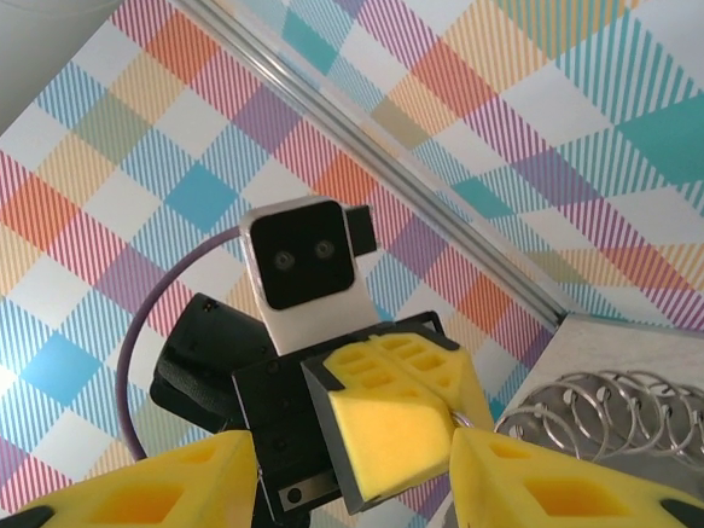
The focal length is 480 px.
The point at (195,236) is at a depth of 78.0 centimeters.
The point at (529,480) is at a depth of 7.0 centimeters.
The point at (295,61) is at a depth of 76.3 centimeters.
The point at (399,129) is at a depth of 73.5 centimeters.
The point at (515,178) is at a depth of 64.1 centimeters.
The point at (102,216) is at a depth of 74.5 centimeters.
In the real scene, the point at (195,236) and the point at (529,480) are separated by 76.9 centimeters, point to point.
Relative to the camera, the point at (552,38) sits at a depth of 41.3 centimeters.
